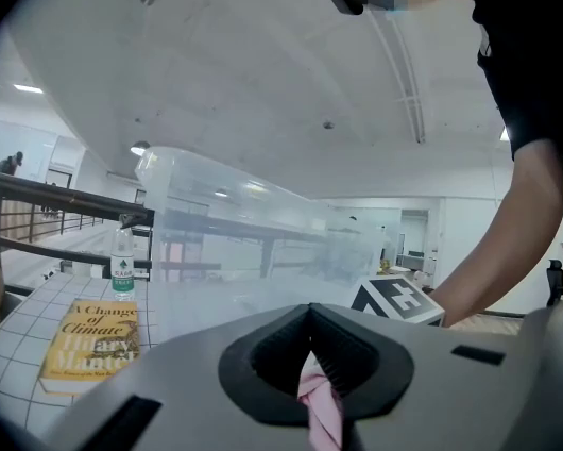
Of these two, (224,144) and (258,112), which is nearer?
(258,112)

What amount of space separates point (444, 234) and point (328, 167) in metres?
3.260

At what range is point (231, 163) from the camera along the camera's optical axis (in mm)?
5925

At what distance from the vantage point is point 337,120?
3.000 metres

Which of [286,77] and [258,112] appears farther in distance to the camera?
[258,112]

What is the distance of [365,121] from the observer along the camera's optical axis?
2759 mm

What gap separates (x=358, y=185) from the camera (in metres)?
3.561

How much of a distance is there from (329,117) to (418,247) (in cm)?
596.3

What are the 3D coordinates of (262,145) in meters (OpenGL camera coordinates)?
(-0.608, 2.434, -4.591)

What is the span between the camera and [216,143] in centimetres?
471.4

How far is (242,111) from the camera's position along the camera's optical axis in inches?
128.46

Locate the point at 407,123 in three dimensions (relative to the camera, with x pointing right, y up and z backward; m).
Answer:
(2.535, 2.119, -2.347)

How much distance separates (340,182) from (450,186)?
2572mm

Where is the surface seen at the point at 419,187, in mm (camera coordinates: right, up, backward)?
(2813, 780, -2546)

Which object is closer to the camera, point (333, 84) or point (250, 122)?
point (333, 84)

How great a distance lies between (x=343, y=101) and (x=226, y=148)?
3967 millimetres

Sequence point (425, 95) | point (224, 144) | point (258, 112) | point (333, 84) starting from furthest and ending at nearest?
point (224, 144) → point (258, 112) → point (333, 84) → point (425, 95)

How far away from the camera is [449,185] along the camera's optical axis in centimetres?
207.2

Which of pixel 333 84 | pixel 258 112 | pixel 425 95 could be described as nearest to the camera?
pixel 425 95

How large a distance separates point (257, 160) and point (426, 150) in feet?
16.695

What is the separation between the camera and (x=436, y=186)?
7.493ft

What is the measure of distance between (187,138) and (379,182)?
5.781 m

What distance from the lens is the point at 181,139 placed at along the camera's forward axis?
4.597m
